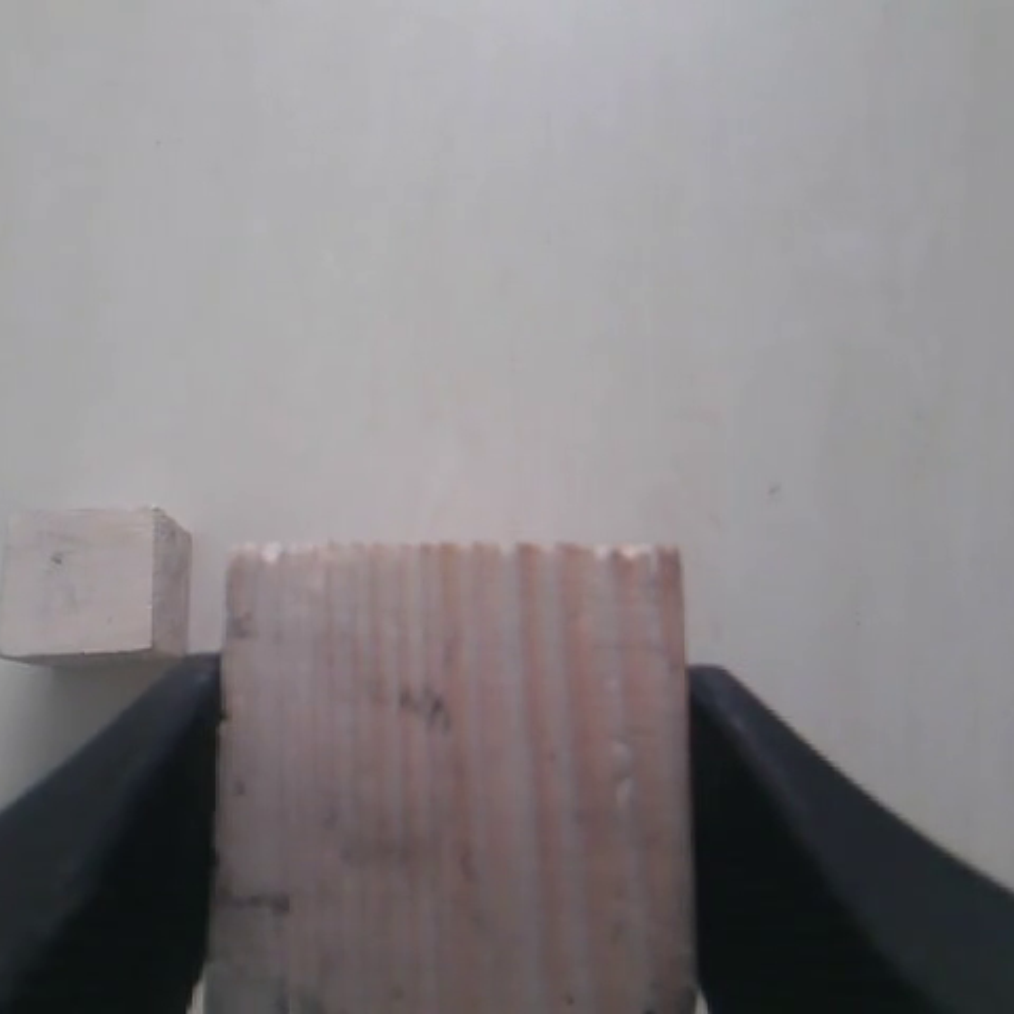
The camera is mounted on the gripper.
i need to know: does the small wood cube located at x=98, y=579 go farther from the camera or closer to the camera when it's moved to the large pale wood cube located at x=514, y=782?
Closer.
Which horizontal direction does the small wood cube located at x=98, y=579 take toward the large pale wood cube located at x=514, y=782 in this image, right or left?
Right.
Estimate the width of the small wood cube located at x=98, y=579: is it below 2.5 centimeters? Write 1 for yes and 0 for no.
0
